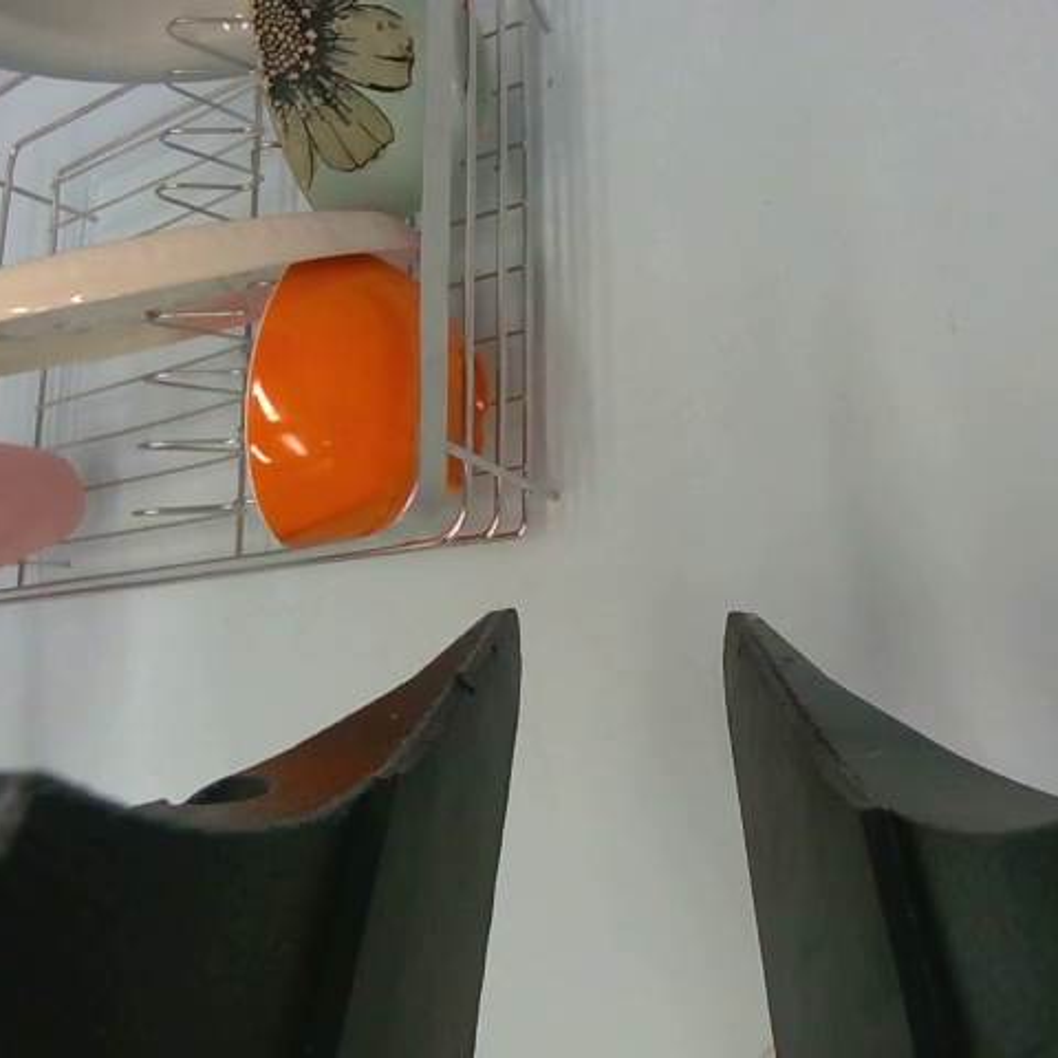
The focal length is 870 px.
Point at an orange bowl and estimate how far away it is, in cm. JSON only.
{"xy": [336, 364], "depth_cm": 25.3}
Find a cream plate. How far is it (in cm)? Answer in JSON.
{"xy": [76, 307], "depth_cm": 22.5}
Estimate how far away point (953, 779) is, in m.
0.077
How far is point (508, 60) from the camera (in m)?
0.400
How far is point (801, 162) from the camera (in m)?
0.330
